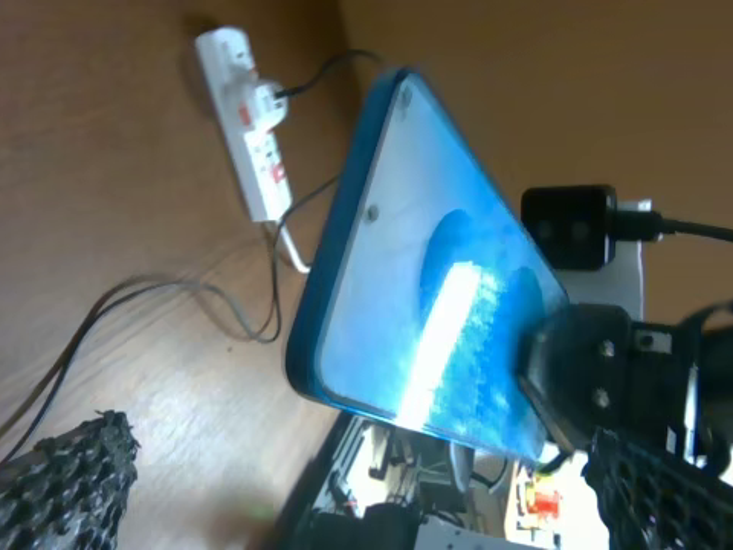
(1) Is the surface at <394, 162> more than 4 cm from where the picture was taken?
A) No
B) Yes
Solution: B)
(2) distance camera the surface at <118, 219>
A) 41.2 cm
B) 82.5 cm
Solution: A)
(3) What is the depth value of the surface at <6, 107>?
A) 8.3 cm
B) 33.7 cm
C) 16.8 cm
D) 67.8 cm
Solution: B)
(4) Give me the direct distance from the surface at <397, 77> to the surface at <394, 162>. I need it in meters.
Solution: 0.017 m
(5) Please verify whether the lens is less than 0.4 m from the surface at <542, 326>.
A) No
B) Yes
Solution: B)
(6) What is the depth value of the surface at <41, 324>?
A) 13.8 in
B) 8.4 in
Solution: A)
